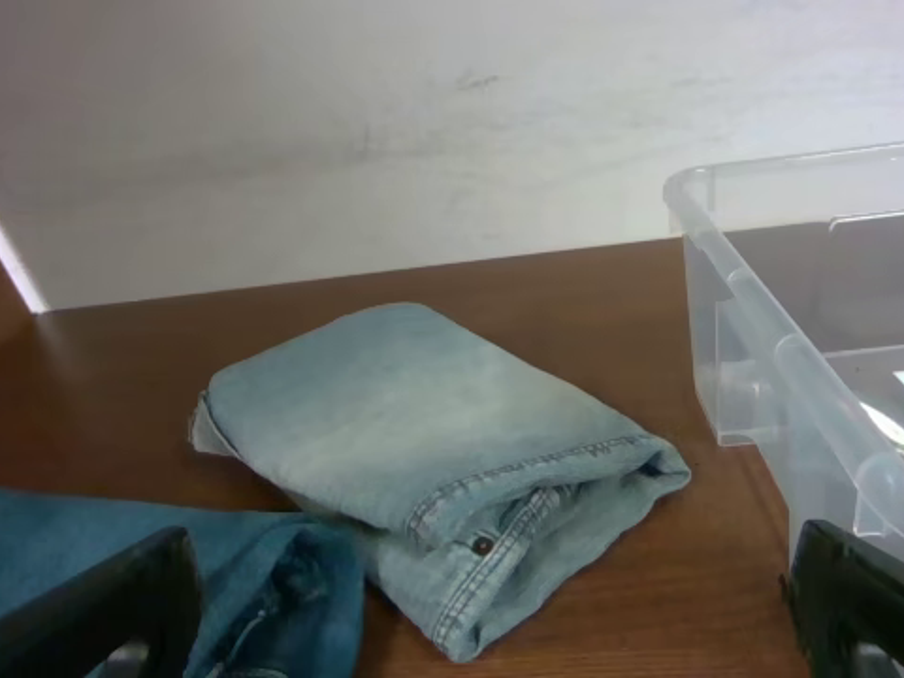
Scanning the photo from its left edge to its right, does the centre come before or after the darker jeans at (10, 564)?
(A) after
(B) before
A
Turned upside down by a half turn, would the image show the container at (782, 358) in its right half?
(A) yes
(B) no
B
